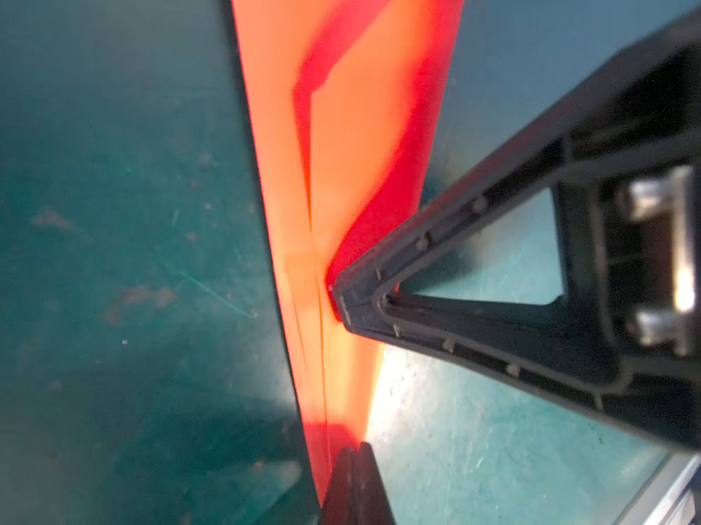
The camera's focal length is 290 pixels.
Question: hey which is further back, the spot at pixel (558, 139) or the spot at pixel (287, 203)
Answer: Looks like the spot at pixel (287, 203).

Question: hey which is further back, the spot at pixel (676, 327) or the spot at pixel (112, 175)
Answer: Looks like the spot at pixel (112, 175).

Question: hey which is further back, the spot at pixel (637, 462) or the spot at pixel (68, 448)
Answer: Looks like the spot at pixel (637, 462).

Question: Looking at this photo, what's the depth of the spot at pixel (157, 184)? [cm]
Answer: 7.5 cm from the camera.

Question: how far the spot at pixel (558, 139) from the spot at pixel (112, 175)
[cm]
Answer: Just about 9.3 cm.

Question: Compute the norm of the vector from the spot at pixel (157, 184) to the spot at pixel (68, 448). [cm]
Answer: Somewhere around 6.2 cm.

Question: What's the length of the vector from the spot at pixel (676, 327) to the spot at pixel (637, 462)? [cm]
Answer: approx 20.7 cm

